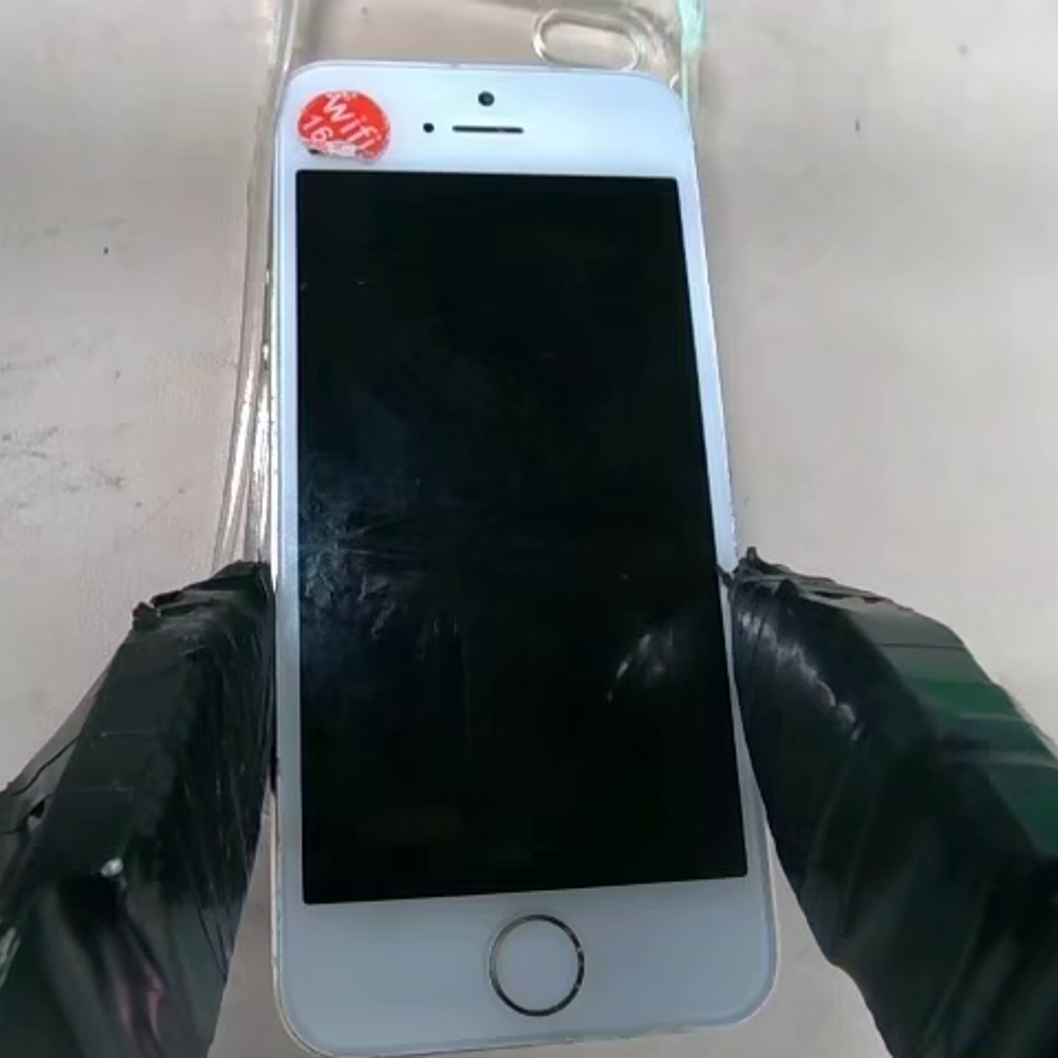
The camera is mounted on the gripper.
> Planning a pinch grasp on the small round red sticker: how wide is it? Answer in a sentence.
Measured across, the small round red sticker comes to 1.1 centimetres.
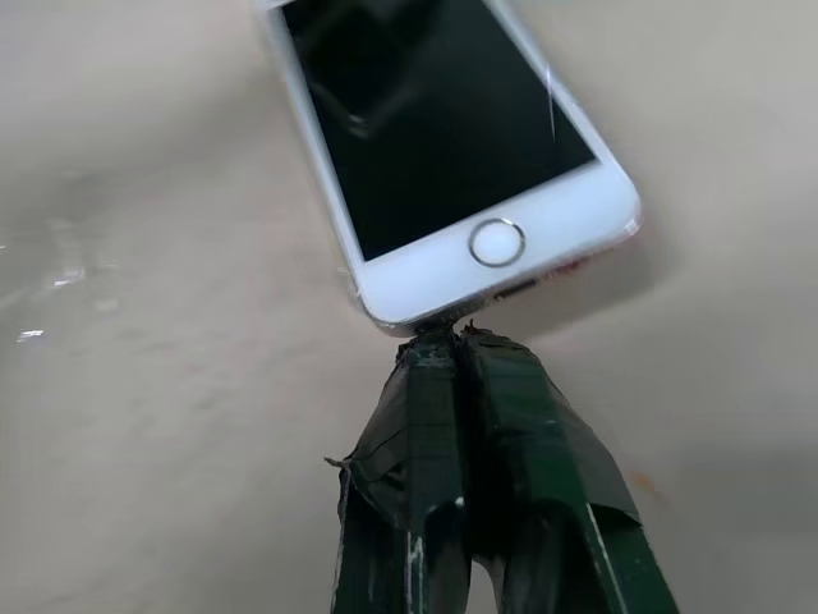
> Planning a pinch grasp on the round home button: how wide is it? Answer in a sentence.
Measured across, the round home button comes to 1.1 centimetres.
